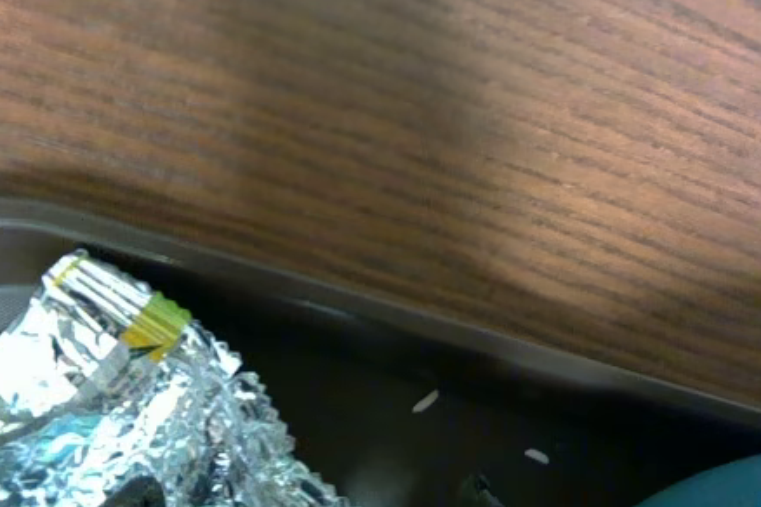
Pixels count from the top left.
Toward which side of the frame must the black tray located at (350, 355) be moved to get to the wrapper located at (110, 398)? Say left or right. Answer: left
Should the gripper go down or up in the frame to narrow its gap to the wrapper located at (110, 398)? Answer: up
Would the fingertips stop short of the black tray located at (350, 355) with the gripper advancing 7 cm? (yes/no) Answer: no
